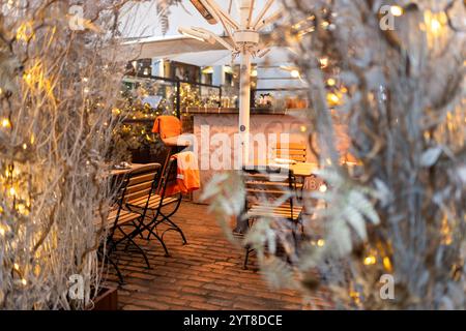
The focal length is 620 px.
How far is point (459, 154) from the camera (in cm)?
291.8
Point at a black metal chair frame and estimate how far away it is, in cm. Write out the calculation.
Location: (289, 199)
Endpoints: (245, 269), (280, 168)
Span in the image = √((280 - 245)² + (269 - 168)²) = 107 px
True span ≈ 85.6 cm
Depth = focal length · true span / span in the image = 620 · 85.6 / 107 = 496.0 cm
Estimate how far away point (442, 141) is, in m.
2.952
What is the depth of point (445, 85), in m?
2.913
